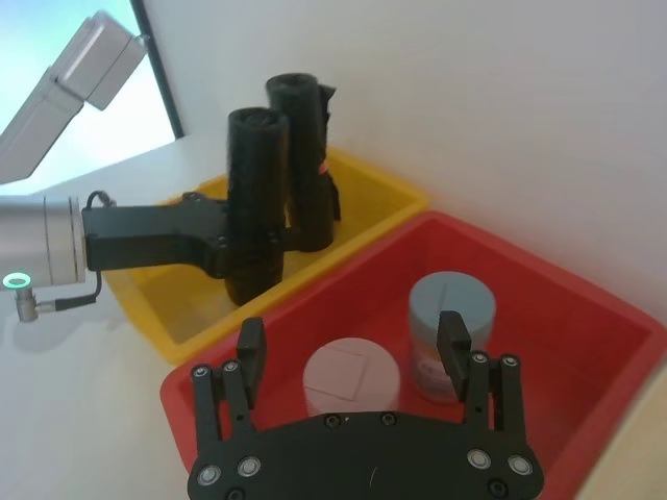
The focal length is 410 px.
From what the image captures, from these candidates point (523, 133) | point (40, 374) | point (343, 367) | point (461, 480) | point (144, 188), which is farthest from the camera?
point (144, 188)

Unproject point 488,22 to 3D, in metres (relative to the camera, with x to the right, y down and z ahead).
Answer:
(0.100, -0.149, 0.265)

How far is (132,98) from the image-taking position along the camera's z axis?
2.504ft

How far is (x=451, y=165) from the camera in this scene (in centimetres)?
34.4

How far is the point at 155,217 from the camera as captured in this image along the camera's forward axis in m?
0.279

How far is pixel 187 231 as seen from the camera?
10.84 inches

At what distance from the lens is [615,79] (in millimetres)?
226

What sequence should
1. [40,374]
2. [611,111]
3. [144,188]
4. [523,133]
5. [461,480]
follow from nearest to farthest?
[461,480] → [611,111] → [523,133] → [40,374] → [144,188]

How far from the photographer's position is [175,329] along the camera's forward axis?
0.340 m

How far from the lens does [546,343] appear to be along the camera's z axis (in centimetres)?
28.8

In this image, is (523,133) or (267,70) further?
(267,70)

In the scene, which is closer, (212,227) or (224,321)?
(224,321)

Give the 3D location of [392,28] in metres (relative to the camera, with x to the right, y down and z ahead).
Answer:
(0.046, -0.177, 0.326)

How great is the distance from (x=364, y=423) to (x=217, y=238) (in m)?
0.197

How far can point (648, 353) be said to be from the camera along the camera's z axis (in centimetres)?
21.5

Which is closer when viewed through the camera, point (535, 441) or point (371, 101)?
point (535, 441)

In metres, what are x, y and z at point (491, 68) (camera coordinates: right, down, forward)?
(0.107, -0.124, 0.278)

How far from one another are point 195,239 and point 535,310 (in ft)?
0.780

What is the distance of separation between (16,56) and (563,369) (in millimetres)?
827

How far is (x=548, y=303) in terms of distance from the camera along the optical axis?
270 mm

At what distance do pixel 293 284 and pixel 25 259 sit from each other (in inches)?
6.02

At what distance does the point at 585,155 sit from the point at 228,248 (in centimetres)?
23.9

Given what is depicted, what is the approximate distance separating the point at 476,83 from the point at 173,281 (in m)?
0.309
